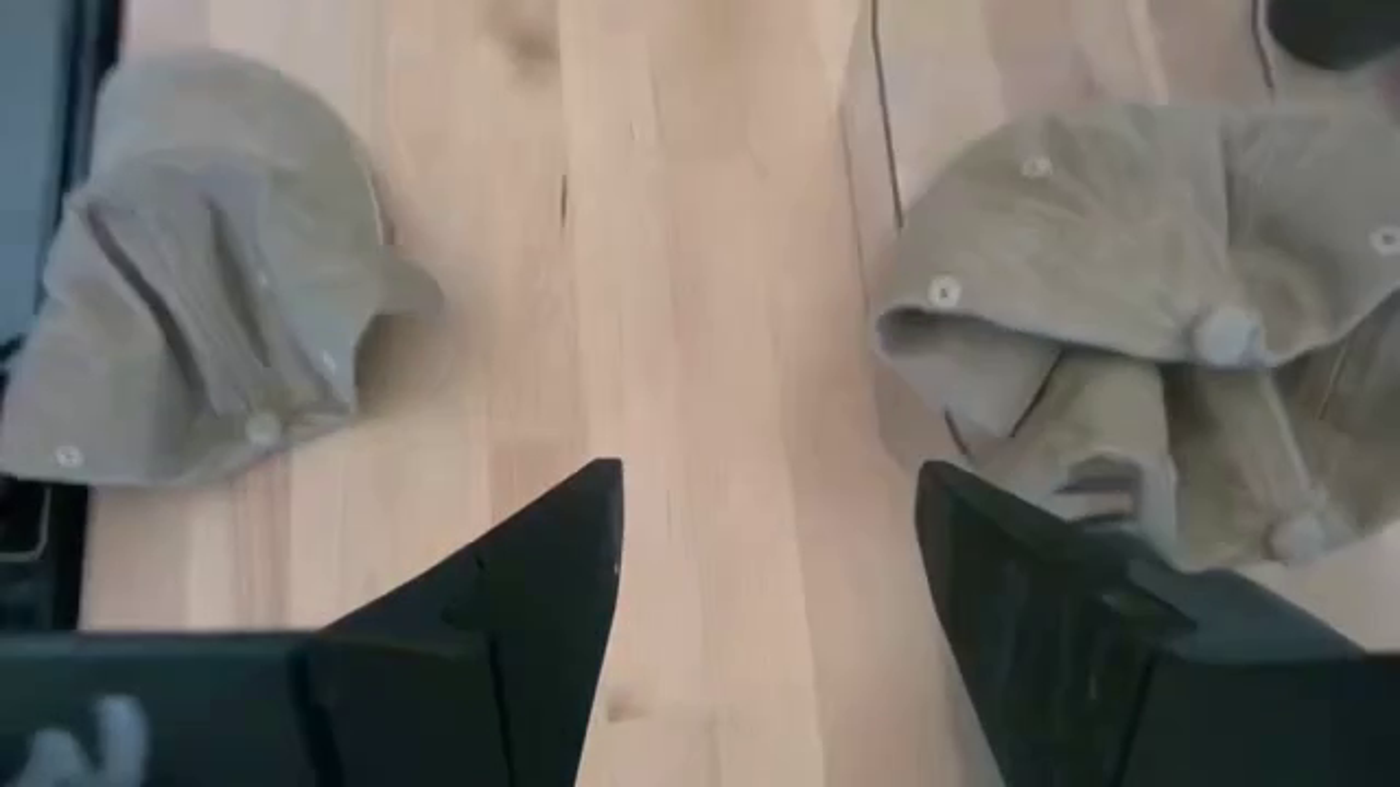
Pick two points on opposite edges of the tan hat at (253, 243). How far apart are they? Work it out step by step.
Physical size ≈ 20.7 cm
Endpoints: (175, 481), (304, 91)
Size in the image = √((304 - 175)² + (481 - 91)²) = 411 px
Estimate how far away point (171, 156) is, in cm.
29.8
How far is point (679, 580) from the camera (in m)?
0.33
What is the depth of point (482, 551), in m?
0.07
